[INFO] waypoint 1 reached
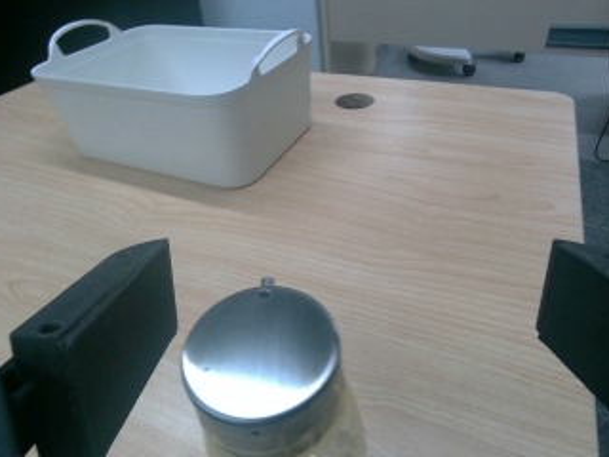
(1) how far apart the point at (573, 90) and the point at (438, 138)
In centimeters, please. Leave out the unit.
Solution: 174.8
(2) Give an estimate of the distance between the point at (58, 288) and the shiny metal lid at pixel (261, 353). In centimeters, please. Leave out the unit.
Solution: 25.1
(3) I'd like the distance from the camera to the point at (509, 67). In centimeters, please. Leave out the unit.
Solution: 201.0
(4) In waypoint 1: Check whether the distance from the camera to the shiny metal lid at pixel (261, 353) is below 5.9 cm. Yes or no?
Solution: No
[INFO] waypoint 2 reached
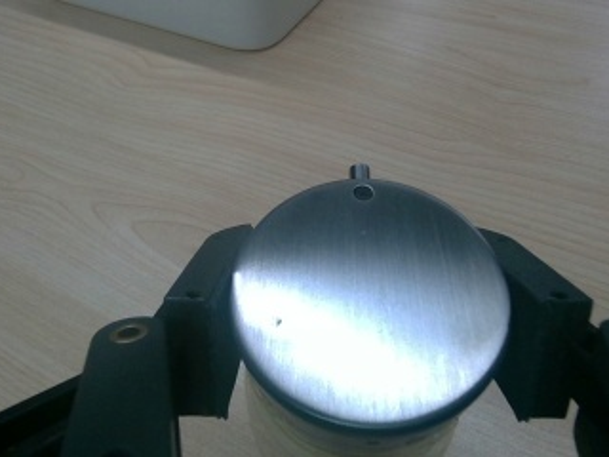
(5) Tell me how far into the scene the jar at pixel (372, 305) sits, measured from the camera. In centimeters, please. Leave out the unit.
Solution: 6.1
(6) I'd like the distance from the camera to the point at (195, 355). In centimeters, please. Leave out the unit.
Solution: 7.0
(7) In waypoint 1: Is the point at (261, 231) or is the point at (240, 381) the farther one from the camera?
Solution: point at (261, 231)
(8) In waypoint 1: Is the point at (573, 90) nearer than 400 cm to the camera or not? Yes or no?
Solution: Yes
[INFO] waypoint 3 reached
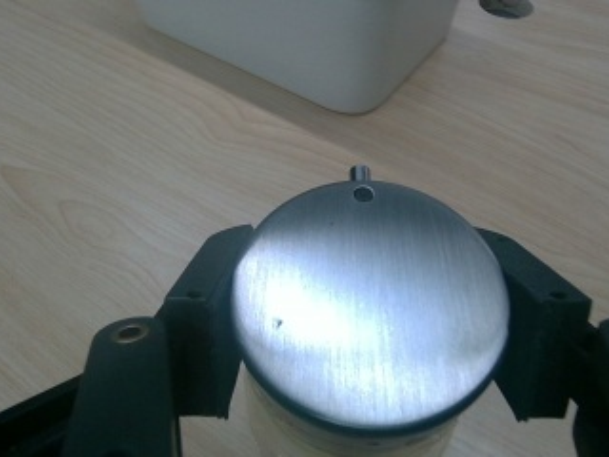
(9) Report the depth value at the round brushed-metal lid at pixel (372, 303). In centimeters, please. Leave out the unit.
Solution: 6.3
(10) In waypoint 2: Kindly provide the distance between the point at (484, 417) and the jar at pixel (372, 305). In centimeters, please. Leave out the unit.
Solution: 13.0
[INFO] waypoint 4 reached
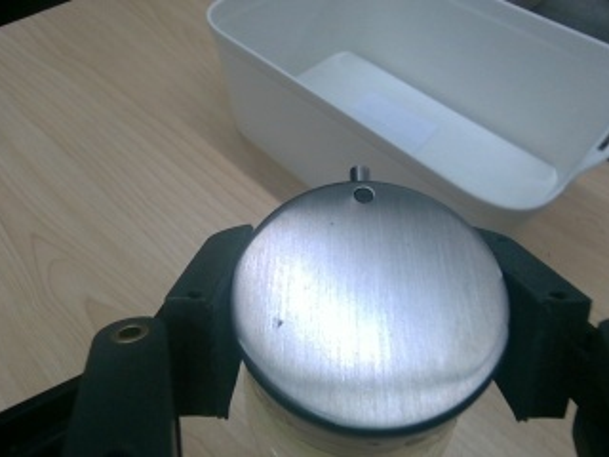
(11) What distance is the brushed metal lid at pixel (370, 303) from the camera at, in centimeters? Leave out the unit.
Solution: 6.3
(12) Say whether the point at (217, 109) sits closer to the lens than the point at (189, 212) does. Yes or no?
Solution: No
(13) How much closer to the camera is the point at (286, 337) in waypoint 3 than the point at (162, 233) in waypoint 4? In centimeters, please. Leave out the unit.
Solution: 23.4
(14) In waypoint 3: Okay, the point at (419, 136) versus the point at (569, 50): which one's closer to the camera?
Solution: point at (419, 136)
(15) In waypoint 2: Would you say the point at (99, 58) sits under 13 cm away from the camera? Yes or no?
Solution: No
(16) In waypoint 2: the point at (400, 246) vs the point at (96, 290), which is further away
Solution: point at (96, 290)
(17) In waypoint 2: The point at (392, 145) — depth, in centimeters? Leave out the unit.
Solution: 24.3
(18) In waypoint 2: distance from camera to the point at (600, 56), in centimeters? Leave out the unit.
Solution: 28.6
